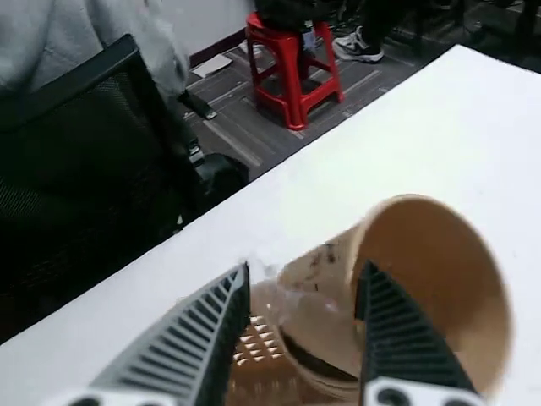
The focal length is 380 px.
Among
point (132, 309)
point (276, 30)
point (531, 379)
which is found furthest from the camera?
point (276, 30)

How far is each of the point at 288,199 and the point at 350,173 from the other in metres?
0.078

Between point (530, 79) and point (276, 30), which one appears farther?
point (276, 30)

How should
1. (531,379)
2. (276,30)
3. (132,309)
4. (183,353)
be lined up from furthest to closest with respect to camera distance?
(276,30) → (132,309) → (531,379) → (183,353)

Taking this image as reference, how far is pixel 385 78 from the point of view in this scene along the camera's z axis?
152.2 cm

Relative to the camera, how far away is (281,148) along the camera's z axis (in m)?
1.416

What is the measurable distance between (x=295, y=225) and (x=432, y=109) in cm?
23.5

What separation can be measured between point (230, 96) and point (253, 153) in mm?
342

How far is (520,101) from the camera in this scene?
1.544ft

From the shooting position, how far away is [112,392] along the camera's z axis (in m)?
0.081

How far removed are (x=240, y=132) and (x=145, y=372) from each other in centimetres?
143.5

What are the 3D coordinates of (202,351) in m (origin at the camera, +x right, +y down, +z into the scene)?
(-0.015, 0.038, 0.095)

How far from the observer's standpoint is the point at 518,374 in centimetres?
31.1

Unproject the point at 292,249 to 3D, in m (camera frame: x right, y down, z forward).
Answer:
(0.032, 0.054, 0.400)

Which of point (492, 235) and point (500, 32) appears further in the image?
point (500, 32)

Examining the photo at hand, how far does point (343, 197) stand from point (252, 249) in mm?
117

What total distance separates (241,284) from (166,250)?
0.314 meters

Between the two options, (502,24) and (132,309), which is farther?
(502,24)

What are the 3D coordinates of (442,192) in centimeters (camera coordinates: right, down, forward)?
(19.4, -0.6, 41.5)

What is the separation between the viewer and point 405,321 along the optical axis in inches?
4.05

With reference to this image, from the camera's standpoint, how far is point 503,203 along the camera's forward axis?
39.8cm

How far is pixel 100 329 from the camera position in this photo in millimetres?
382

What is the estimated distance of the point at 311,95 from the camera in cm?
141.7
